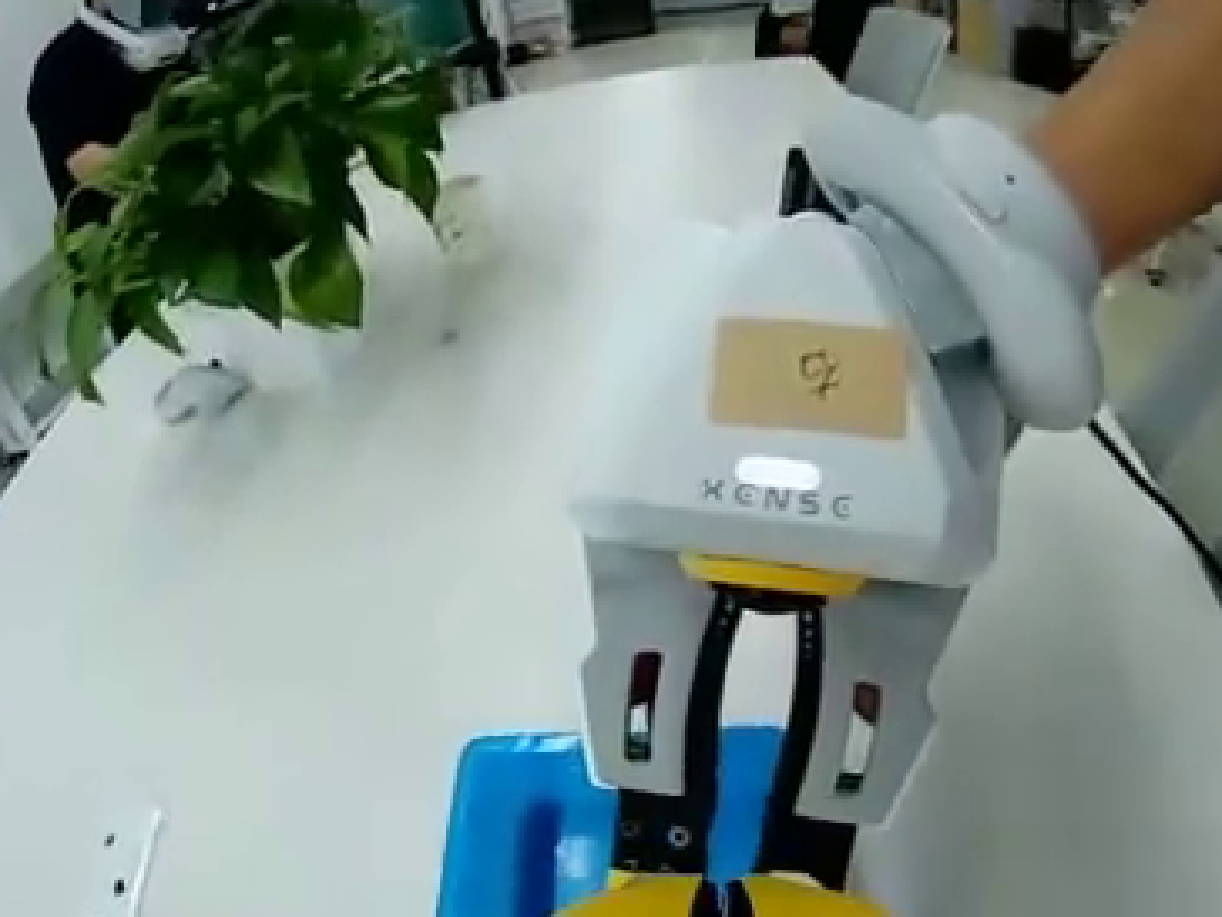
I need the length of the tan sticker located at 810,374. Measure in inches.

1.0 in

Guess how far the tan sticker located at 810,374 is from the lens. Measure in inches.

3.5 in

